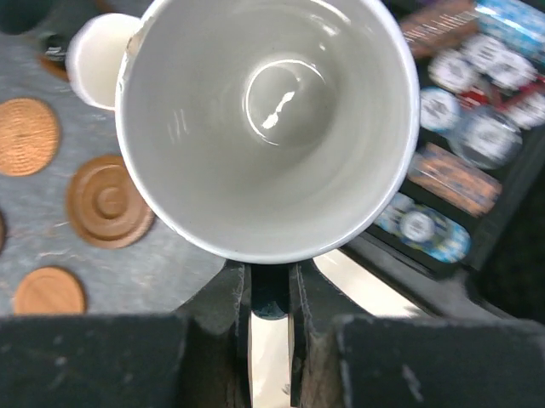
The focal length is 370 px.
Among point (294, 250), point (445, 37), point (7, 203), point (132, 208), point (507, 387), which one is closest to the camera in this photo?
point (507, 387)

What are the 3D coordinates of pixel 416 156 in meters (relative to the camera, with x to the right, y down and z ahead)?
(0.134, -0.044, 0.340)

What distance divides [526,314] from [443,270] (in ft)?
0.24

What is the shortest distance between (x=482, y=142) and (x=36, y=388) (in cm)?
38.2

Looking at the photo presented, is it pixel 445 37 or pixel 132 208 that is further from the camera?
pixel 132 208

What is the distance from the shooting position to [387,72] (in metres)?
0.10

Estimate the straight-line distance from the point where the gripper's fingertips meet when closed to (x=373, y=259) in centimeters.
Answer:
27.0

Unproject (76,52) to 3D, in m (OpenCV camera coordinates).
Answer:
(-0.169, -0.131, 0.318)

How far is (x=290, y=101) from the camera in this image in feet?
0.46

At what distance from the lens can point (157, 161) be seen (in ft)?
0.36

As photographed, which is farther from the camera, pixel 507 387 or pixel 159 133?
pixel 159 133

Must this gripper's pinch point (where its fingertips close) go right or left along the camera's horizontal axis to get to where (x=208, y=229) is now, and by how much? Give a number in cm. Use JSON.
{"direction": "left", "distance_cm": 2.0}

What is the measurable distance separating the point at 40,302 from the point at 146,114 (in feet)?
1.41

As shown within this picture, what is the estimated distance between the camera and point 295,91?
0.14 metres

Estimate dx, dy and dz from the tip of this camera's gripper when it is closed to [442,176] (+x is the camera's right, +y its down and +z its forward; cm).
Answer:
(15.2, -4.2, 17.8)

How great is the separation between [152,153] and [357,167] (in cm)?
6.2

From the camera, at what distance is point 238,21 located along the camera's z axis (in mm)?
114

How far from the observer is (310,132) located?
0.14m

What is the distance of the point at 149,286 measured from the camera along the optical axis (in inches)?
16.80

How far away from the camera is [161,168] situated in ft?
0.36

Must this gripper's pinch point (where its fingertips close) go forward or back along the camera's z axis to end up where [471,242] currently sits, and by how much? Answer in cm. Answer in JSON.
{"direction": "forward", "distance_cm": 18.5}

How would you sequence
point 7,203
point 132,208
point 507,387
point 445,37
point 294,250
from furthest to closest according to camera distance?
point 7,203
point 132,208
point 445,37
point 294,250
point 507,387

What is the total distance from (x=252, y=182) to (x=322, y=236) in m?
0.04

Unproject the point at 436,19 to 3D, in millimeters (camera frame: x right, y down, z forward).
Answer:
(146, -165, 324)

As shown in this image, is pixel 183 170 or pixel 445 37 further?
pixel 445 37

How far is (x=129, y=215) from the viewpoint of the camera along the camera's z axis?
42.4 cm

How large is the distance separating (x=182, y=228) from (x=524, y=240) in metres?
0.33
